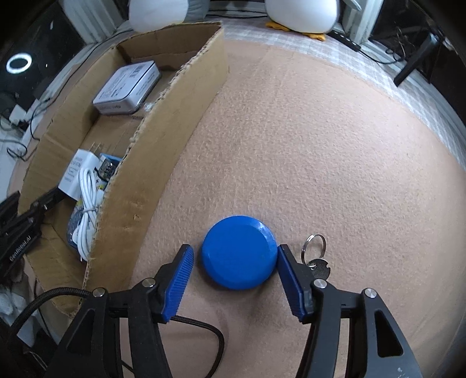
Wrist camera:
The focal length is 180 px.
Operator: I need the width of the blue disc at (239, 256). I need it in centimeters.
Robot: 4.9cm
